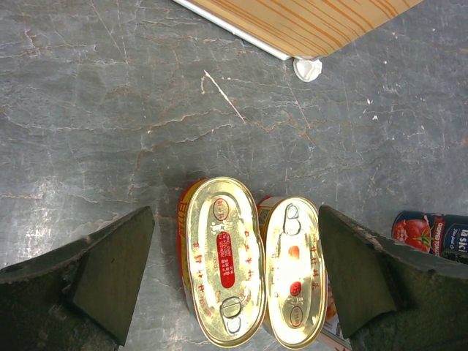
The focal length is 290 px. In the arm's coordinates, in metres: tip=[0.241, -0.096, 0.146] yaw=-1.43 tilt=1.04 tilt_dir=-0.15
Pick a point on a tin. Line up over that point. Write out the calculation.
Tin: at (220, 245)
Where the gripper would land: (181, 208)
Error right in the image ~ 0.034 m
Error up in the image ~ -0.032 m
Image right, in the arm's axes = (cos(yaw), sin(yaw)) = (cos(-1.43), sin(-1.43)) = (0.140, -0.990)
Image up, in the arm's axes = (-sin(yaw), cos(yaw)) = (0.990, 0.140)
Move = error right * image right + error up * image up = 0.034 * (0.140, -0.990) + (-0.032) * (0.990, 0.140) = (-0.027, -0.038) m
Goal = tip + move = (0.241, -0.096) + (-0.027, -0.038) = (0.214, -0.134) m
Distance to move = sqrt((-0.027)**2 + (-0.038)**2) = 0.047 m
Lined up before moving (within 0.02 m)? 0.047 >= 0.02, so no
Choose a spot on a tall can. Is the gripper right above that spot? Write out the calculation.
Tall can: at (439, 234)
Where the gripper would land: (181, 208)
Error right in the image ~ 0.302 m
Error up in the image ~ -0.035 m
Image right, in the arm's axes = (cos(yaw), sin(yaw)) = (cos(-1.43), sin(-1.43)) = (0.140, -0.990)
Image up, in the arm's axes = (-sin(yaw), cos(yaw)) = (0.990, 0.140)
Move = error right * image right + error up * image up = 0.302 * (0.140, -0.990) + (-0.035) * (0.990, 0.140) = (0.008, -0.304) m
Goal = tip + move = (0.241, -0.096) + (0.008, -0.304) = (0.249, -0.400) m
Distance to move = sqrt(0.008**2 + (-0.304)**2) = 0.304 m
Lined up (within 0.02 m)? 0.304 >= 0.02, so no
